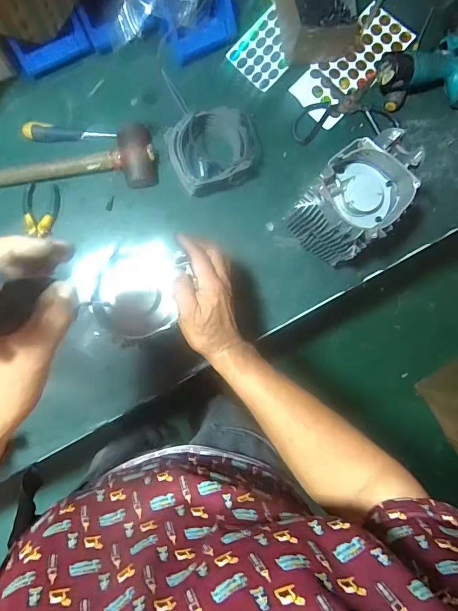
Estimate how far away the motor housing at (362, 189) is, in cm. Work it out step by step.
Edge pixels: (404, 130), (308, 252)
True size ~ 24.6 cm
Apparent size = sqrt((404 - 308)**2 + (252 - 130)**2) = 155 px
Focal length ~ 390 px
Distance = focal length * true size / apparent size = 390 * 24.6 / 155 = 61.9 cm
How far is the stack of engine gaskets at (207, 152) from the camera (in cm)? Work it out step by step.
Edge pixels: (170, 162), (258, 136)
True size ~ 15.7 cm
Apparent size = sqrt((258 - 170)**2 + (162 - 136)**2) = 92 px
Distance = focal length * true size / apparent size = 390 * 15.7 / 92 = 66.6 cm
